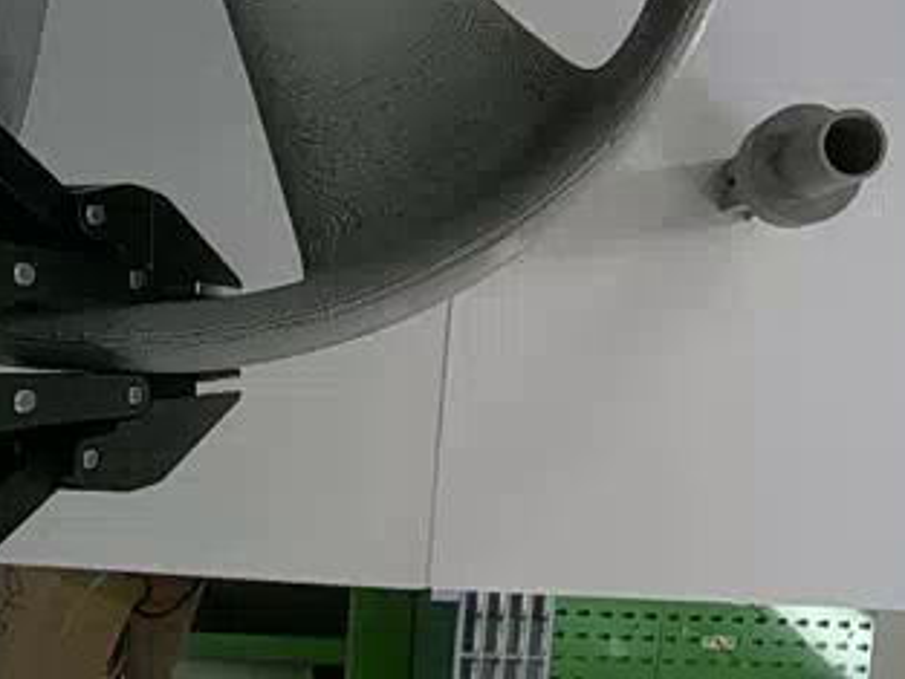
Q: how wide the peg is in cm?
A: 7.0 cm
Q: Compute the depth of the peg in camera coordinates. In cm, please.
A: 32.8 cm
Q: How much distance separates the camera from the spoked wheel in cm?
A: 14.7 cm
